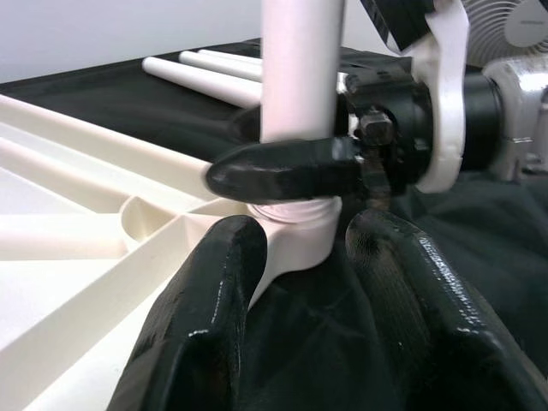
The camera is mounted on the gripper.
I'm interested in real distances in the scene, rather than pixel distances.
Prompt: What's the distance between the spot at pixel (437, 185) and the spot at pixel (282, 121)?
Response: approximately 0.079m

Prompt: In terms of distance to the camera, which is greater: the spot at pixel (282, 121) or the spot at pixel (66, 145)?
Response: the spot at pixel (66, 145)

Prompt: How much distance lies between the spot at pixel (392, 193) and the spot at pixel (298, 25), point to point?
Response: approximately 0.092m

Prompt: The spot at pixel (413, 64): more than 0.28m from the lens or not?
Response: no

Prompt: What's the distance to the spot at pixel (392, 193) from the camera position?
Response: approximately 0.179m

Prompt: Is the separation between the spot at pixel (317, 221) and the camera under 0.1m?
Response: no

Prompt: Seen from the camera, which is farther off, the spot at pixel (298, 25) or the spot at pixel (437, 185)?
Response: the spot at pixel (437, 185)

